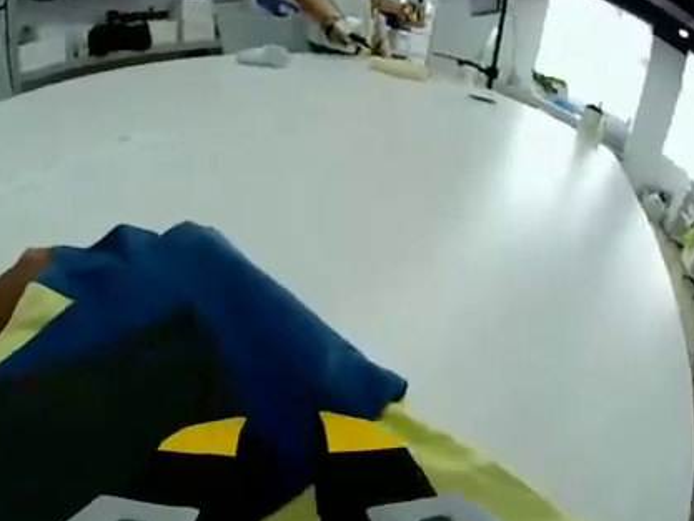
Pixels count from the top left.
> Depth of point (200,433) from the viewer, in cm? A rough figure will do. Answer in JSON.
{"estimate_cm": 8}
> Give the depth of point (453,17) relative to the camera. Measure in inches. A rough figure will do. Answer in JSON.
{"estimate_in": 81}
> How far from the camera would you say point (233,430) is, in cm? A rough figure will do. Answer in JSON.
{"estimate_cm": 9}
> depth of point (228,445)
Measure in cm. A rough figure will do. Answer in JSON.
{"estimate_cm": 8}
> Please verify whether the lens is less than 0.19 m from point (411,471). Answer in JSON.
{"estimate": true}
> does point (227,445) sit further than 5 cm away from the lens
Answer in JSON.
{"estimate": true}
